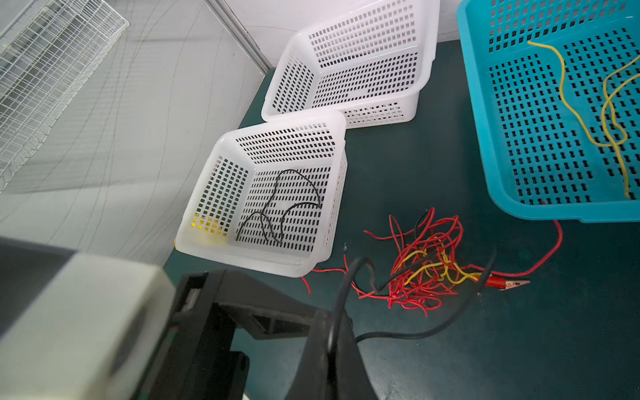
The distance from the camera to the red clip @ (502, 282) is 27.8cm.
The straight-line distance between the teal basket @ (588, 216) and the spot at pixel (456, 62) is 36.1cm.
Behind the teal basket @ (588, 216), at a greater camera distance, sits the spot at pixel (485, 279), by 9.7cm.
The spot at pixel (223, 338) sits 13.2cm from the camera.
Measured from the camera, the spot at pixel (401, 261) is 33.5cm away.
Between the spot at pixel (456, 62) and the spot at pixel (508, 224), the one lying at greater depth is the spot at pixel (456, 62).
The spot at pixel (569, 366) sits 23.1cm from the camera.
